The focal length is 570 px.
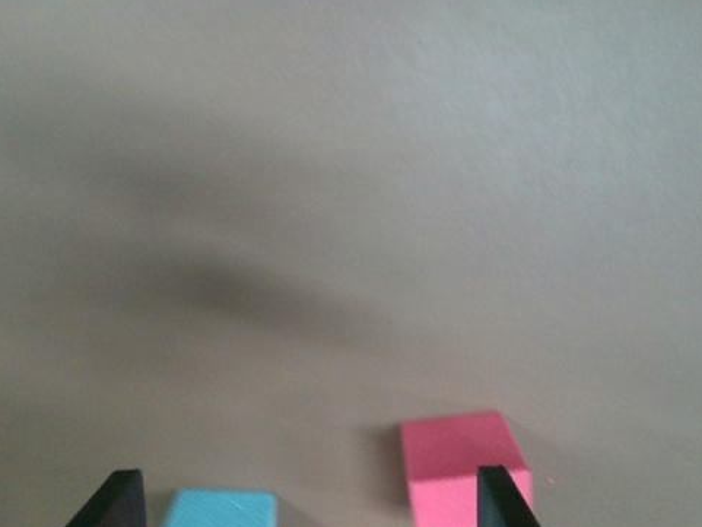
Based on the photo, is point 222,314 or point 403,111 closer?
point 403,111

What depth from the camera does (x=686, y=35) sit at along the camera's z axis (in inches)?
10.87

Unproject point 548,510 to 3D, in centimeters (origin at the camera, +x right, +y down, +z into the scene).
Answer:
(12.2, 15.3, 34.8)

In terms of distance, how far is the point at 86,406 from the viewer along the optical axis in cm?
33.3

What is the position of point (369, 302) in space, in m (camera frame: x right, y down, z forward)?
(0.010, 0.022, 0.314)

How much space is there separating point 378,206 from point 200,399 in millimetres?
154

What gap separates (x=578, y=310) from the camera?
0.31m

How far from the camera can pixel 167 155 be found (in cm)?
29.4

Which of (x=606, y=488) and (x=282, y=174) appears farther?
(x=606, y=488)

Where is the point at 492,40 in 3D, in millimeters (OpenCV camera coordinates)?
(70, -110, 278)

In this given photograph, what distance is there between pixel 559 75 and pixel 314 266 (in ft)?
0.52

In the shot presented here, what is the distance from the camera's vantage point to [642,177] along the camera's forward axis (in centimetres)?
29.4

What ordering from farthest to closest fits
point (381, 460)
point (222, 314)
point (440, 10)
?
1. point (381, 460)
2. point (222, 314)
3. point (440, 10)

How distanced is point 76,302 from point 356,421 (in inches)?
6.86

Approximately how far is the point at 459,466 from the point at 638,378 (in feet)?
0.40

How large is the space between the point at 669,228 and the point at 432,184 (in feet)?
0.42

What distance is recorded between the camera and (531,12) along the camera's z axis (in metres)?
0.28

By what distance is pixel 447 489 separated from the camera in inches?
10.93

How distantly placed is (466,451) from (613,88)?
0.661 feet

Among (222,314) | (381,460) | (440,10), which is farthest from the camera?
(381,460)

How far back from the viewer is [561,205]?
29.9 cm

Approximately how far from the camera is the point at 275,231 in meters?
0.30

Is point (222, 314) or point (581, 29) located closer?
point (581, 29)
